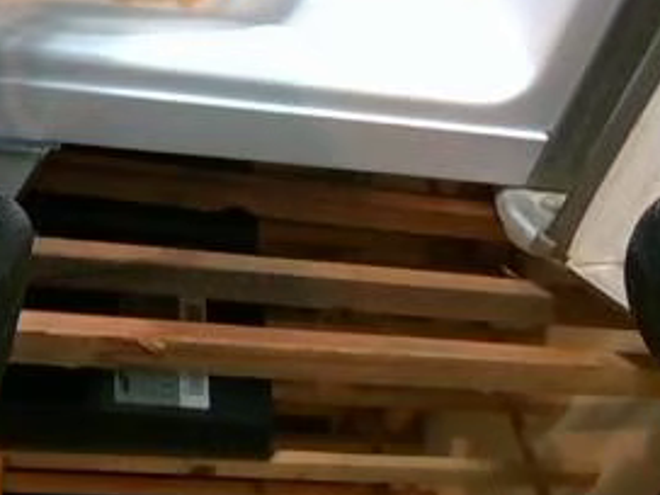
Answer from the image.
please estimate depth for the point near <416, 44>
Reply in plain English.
Roughly 13.2 inches.
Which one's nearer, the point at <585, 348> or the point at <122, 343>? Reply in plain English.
The point at <122, 343>.
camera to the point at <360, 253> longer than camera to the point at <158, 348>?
yes
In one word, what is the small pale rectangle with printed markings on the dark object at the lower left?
Label
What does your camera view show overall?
It shows wooden slats with a dark object bearing a pale label beneath them, a shiny silver metallic surface above, and dark rounded shapes at the left and right edges.
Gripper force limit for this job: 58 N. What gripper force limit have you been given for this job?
The gripper force limit is 58 N.
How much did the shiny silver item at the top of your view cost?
I can't tell its price from the photo.
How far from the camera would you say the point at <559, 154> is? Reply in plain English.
I'd say 12.7 inches.
